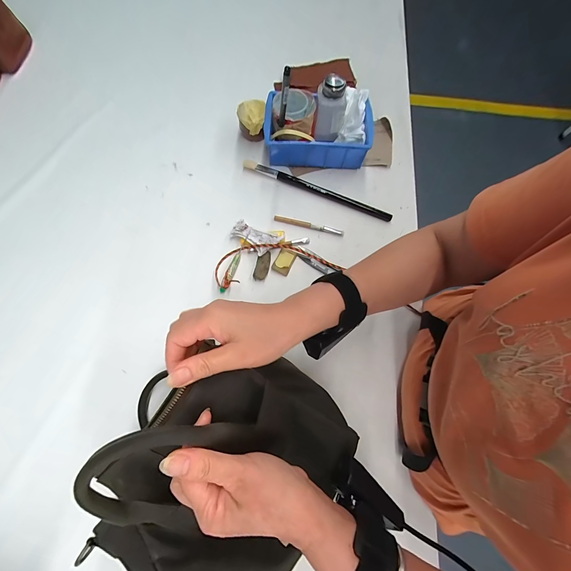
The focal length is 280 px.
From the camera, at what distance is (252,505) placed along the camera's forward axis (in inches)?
8.04

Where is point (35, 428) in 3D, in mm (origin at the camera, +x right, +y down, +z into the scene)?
(-368, 211, 411)

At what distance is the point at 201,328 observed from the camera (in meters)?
0.235

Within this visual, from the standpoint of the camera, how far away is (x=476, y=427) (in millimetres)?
234

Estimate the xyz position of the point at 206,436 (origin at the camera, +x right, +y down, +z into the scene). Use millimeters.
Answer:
(-65, 123, 227)

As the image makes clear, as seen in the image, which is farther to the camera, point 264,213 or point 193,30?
point 193,30

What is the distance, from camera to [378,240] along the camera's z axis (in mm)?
505

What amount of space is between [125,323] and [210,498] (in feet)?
1.146

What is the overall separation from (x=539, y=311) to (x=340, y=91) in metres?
0.469

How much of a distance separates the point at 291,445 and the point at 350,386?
17.8 centimetres

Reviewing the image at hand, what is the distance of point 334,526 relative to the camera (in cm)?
21.1

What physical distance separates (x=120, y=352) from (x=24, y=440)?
171 mm

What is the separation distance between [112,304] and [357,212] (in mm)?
469

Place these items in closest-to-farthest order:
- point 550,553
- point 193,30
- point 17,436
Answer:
point 550,553 < point 17,436 < point 193,30

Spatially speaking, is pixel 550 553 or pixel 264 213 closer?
pixel 550 553

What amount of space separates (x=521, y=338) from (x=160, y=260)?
0.508 metres

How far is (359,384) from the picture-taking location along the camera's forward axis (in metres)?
0.436

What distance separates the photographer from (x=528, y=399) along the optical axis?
193 millimetres

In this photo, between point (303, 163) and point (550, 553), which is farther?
point (303, 163)

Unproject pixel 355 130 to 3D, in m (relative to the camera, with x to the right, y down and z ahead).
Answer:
(0.132, -0.291, 0.522)

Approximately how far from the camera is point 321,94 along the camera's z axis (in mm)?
498

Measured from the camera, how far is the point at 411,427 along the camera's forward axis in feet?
1.182

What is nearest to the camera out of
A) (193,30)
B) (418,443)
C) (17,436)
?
(418,443)
